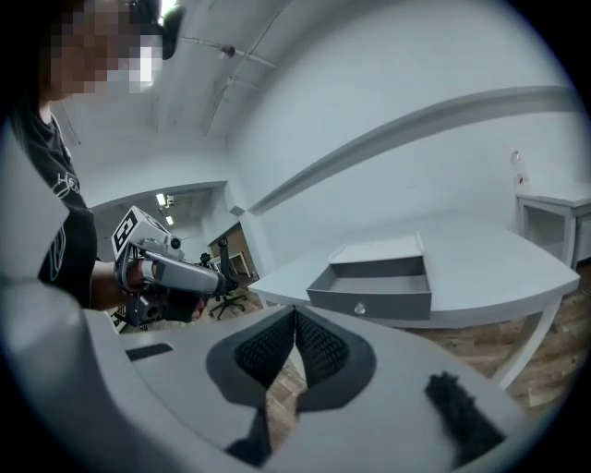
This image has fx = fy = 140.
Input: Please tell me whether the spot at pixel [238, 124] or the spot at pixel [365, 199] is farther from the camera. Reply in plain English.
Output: I think the spot at pixel [238, 124].
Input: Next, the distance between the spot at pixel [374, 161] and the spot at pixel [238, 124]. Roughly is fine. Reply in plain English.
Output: I'd say 203 centimeters.
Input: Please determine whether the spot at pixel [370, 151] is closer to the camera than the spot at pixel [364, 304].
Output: no
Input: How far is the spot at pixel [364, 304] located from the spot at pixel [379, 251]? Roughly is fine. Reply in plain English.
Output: About 17 centimeters, straight-line.
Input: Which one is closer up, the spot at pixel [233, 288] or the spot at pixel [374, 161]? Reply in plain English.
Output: The spot at pixel [374, 161], by the look of it.
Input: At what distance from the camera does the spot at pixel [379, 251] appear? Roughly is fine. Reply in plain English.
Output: I'd estimate 32 centimeters.
